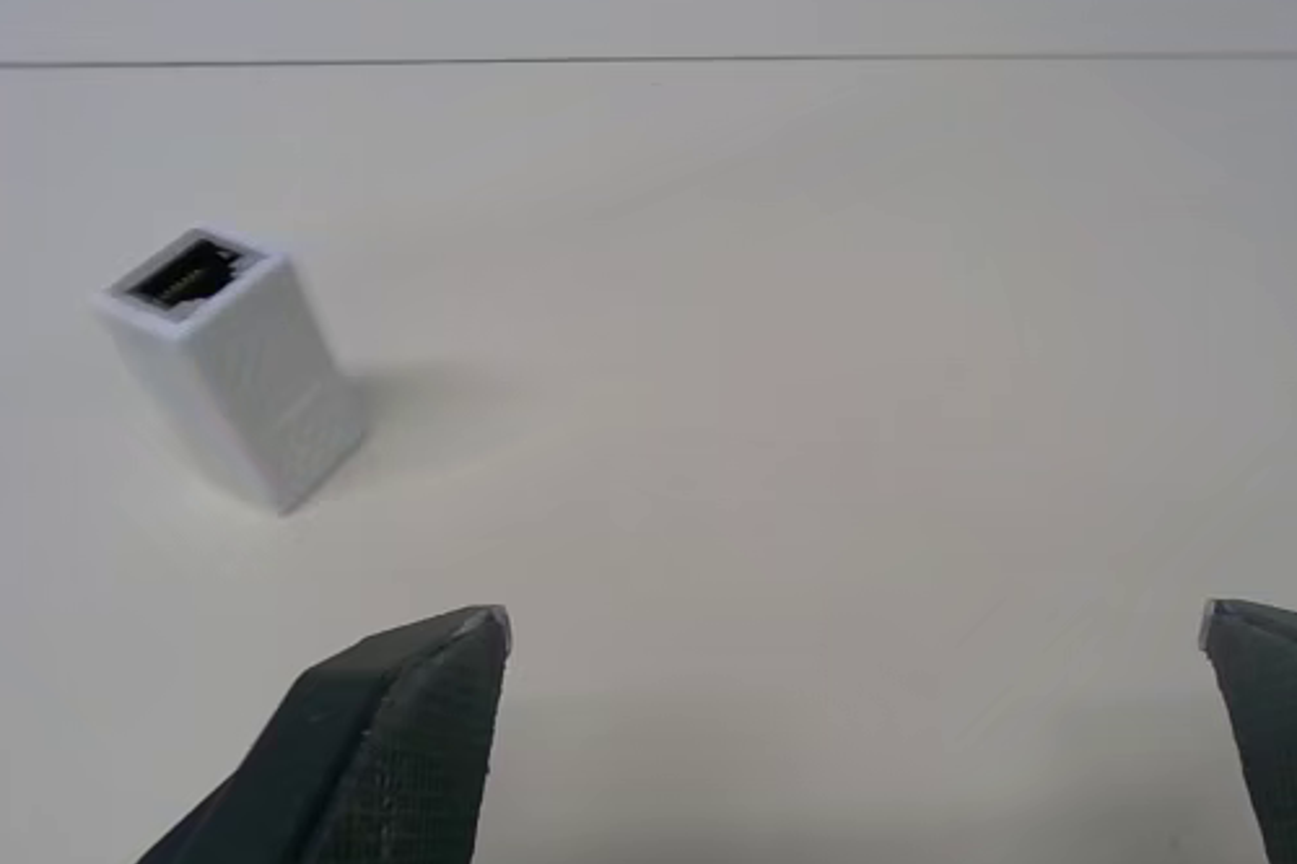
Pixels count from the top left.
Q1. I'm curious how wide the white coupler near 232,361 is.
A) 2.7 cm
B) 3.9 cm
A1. A

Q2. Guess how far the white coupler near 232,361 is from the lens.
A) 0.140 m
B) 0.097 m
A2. A

